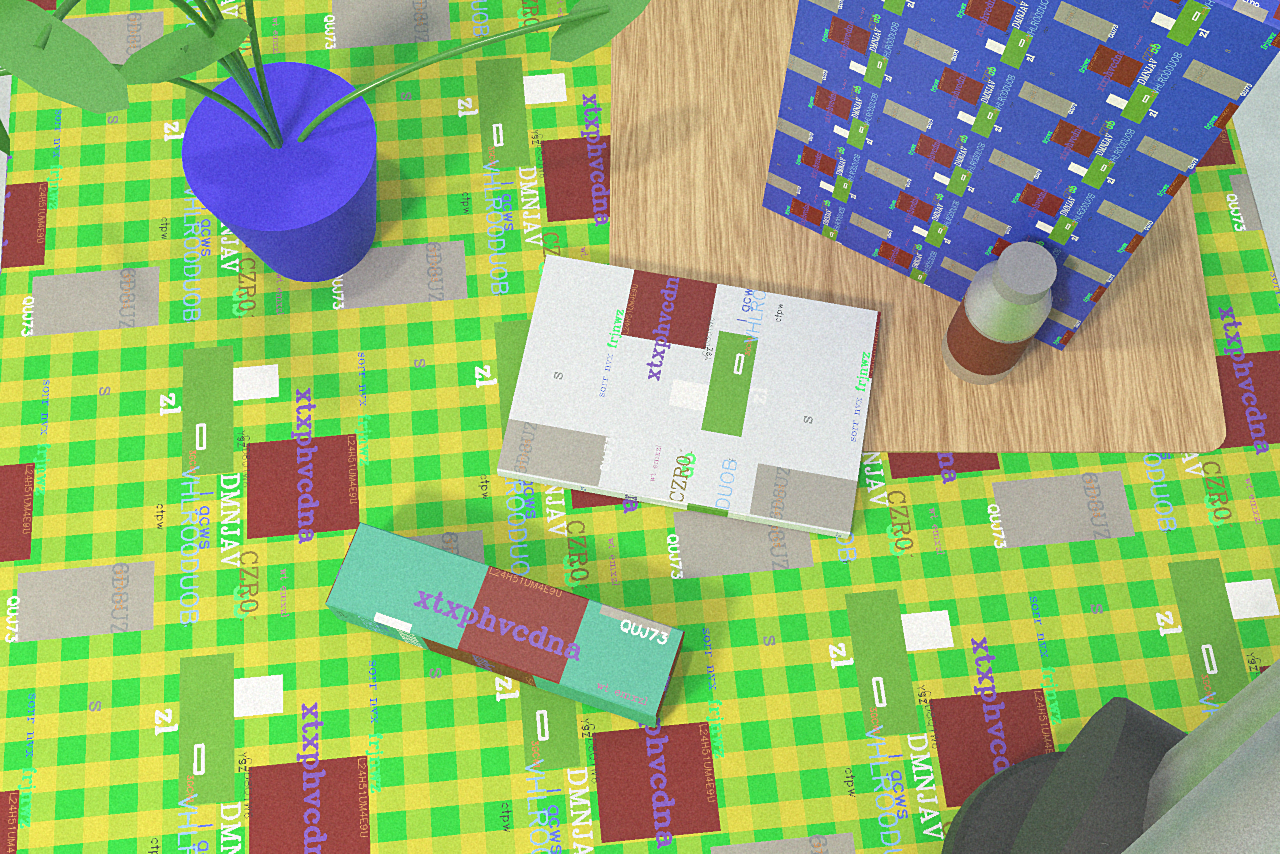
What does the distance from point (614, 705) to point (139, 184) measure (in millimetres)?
433

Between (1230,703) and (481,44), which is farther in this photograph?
(481,44)

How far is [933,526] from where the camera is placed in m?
0.80

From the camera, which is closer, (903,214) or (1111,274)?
(1111,274)

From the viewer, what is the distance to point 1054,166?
688mm

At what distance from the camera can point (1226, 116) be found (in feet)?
1.97

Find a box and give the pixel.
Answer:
(506, 624)

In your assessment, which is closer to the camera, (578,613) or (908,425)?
(578,613)

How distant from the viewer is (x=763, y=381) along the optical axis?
2.676ft

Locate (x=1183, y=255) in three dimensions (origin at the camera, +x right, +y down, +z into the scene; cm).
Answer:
(32.5, -10.2, 85.7)

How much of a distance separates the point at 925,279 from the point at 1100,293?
4.42 inches

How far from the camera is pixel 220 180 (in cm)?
76.5

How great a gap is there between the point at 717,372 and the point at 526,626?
0.609ft

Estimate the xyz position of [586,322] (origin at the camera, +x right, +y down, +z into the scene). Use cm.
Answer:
(-3.1, -6.0, 82.7)

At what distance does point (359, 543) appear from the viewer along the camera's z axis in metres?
0.76

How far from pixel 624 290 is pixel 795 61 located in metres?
0.18

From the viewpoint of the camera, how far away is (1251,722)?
480 millimetres

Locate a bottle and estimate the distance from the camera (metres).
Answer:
(1000, 314), 0.750 metres

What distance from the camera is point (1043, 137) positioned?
2.209 feet
